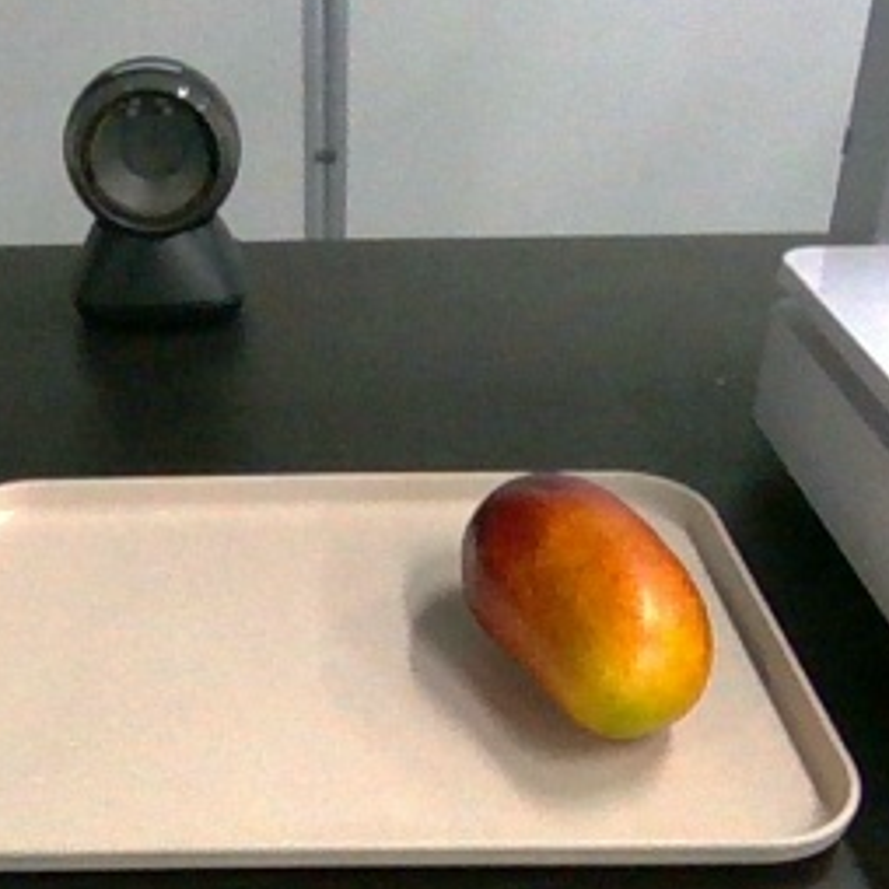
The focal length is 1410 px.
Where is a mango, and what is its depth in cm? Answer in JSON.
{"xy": [575, 586], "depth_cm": 44.0}
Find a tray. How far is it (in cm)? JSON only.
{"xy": [141, 673], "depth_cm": 48.9}
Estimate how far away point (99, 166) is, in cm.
74.1
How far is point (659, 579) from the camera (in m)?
0.44
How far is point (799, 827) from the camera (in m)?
0.41
